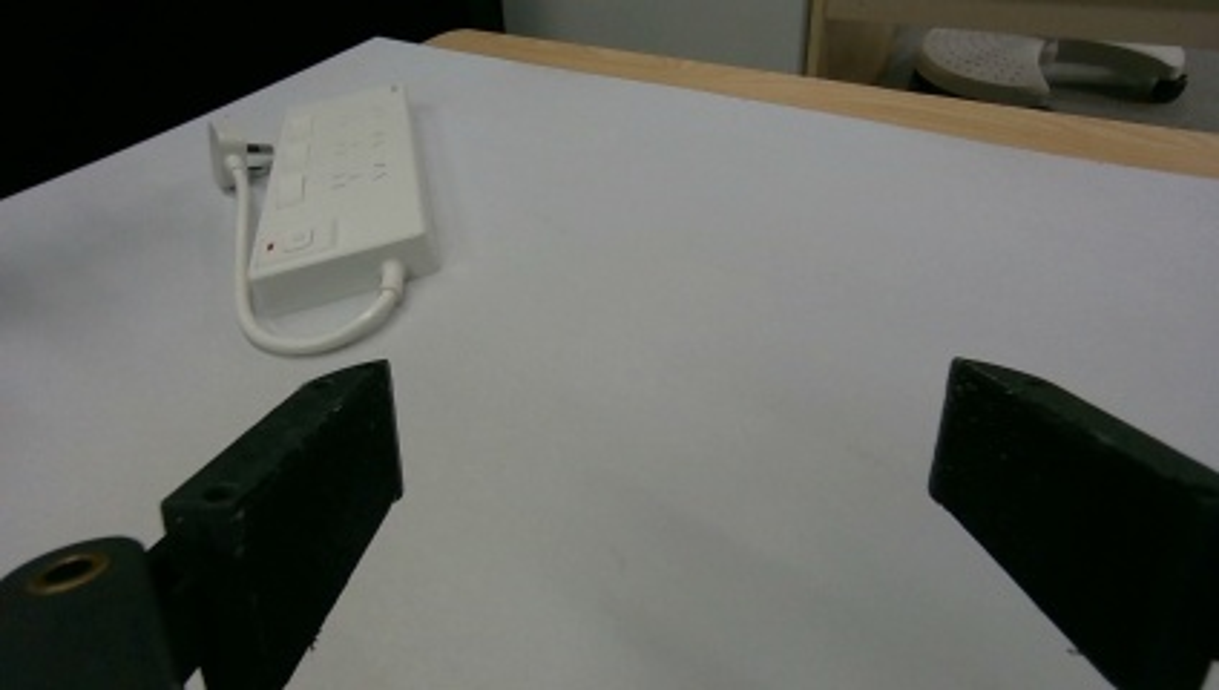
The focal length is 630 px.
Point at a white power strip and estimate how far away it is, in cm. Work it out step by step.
Position in the image: (343, 214)
Edges: (262, 214), (420, 182)
Size in the image = sqrt((420 - 262)**2 + (214 - 182)**2) = 161 px
True size ~ 8.5 cm
Depth = focal length * true size / size in the image = 630 * 8.5 / 161 = 33.3 cm
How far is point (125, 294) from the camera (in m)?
0.336
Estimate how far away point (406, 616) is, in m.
0.187
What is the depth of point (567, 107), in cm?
44.0
